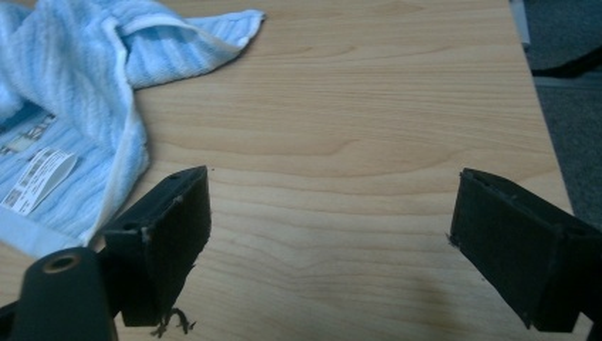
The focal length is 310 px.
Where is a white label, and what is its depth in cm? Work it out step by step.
Location: (53, 162)
Edge pixels: (17, 212), (61, 151)
Size in pixels = sqrt((61 - 17)**2 + (212 - 151)**2) = 75 px
True size ~ 4.5 cm
Distance from the camera = focal length * true size / size in pixels = 310 * 4.5 / 75 = 18.6 cm
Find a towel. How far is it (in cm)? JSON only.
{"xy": [88, 50], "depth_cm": 22.5}
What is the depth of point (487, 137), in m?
0.155
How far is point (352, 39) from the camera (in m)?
0.239
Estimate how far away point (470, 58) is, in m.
0.199
